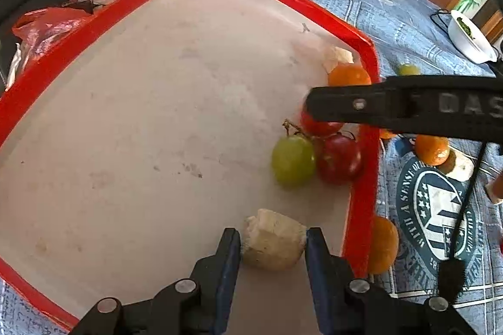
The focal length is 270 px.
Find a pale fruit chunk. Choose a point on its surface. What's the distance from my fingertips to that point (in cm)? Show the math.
Where the fingertips would meet: pixel (271, 236), depth ≈ 13.1 cm
Pale fruit chunk: pixel (274, 244), depth ≈ 11.0 cm
Forward = object depth − fingertip depth = 11.0 − 13.1 = -2.1 cm
Right of the fingertips ≈ 0.1 cm
Down from the fingertips ≈ -0.2 cm
Straight-line distance = √(forward² + right² + down²) = √((-2.1)² + 0.1² + (-0.2)²) = 2.1 cm
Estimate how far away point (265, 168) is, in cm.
15.5
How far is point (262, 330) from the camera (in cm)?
11.1
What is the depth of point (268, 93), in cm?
18.4
